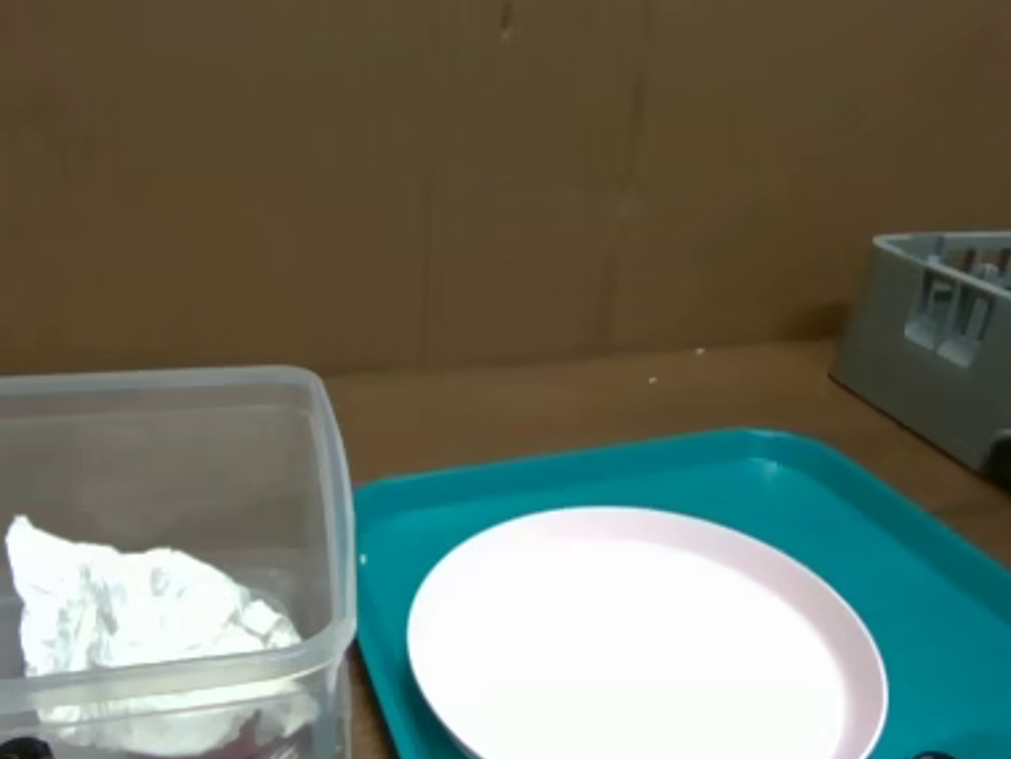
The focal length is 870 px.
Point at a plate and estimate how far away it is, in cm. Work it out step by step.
Position in the image: (647, 664)
Opposite edges: (408, 618), (880, 727)
Apparent span = √((880 - 408)² + (727 - 618)²) = 484 px
Actual span ≈ 18.2 cm
Depth = focal length × actual span / apparent span = 870 × 18.2 / 484 = 32.7 cm
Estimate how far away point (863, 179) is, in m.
0.659
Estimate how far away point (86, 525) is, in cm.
37.1
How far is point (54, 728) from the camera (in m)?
0.200
